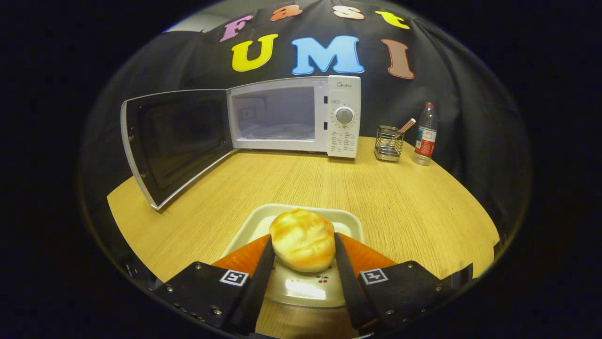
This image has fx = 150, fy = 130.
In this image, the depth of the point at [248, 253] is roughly 10.3 cm.
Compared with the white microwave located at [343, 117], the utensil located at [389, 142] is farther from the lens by 5.5 cm.
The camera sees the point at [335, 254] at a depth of 12.4 cm.
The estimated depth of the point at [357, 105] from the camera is 30.0 cm.
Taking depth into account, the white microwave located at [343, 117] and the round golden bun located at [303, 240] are 30.7 cm apart.
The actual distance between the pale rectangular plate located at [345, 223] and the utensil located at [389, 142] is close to 31.3 cm.
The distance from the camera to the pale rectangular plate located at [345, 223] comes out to 19.7 cm.
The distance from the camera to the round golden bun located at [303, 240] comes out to 12.4 cm.
